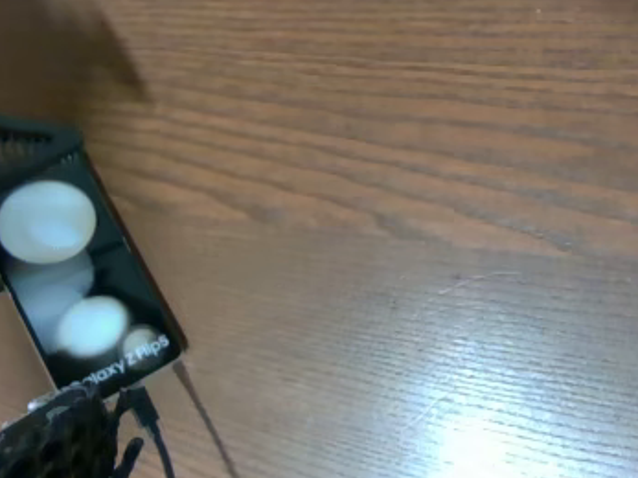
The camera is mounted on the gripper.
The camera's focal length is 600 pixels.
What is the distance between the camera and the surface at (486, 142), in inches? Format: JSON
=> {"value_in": 11.4}
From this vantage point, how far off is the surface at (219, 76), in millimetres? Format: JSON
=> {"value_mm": 361}
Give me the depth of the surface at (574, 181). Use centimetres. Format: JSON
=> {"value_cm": 27.1}
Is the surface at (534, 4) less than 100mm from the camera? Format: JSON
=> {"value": false}
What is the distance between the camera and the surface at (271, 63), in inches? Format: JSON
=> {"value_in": 13.5}
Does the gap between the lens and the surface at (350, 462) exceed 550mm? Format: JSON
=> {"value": false}
